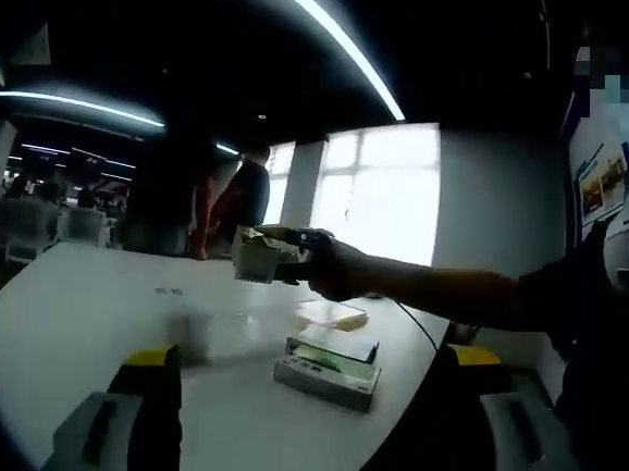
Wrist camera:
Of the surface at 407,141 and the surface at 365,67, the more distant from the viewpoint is the surface at 407,141.
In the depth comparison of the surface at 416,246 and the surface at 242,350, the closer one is the surface at 242,350.
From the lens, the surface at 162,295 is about 0.28 metres away.
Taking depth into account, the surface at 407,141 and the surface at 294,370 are 2.96 metres apart.
